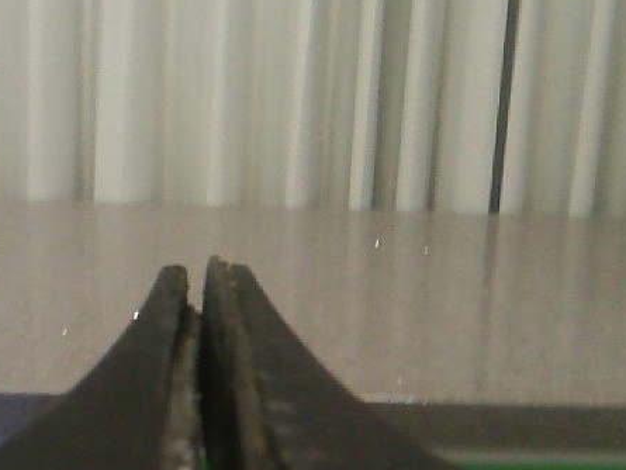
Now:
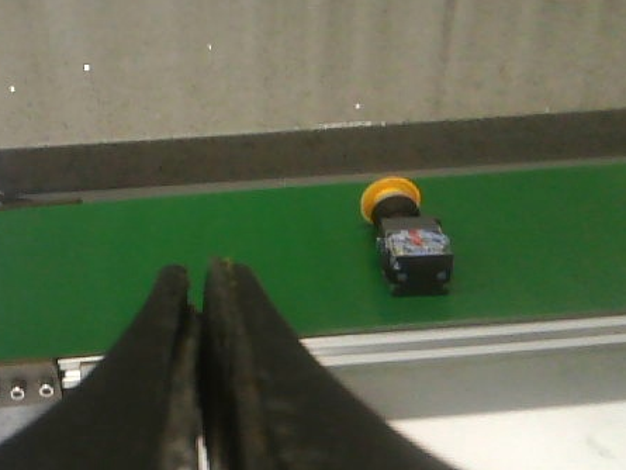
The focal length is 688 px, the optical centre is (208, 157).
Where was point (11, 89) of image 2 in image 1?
[63, 332]
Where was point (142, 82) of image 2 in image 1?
hidden
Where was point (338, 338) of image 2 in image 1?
out of view
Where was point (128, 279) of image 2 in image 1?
out of view
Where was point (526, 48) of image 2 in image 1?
[566, 335]
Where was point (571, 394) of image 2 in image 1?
out of view
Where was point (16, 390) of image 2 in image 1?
out of view
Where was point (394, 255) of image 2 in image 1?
out of view
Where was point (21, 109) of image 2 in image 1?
[71, 353]
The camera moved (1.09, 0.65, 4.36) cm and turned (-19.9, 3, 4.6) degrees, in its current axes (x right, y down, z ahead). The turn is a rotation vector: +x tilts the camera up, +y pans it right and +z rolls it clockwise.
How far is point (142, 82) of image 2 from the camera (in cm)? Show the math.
In image 1: hidden, so can't triangulate
Estimated depth: about 63.3 cm
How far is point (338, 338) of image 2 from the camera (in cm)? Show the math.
In image 1: out of view, so can't triangulate
Estimated depth: about 37.6 cm
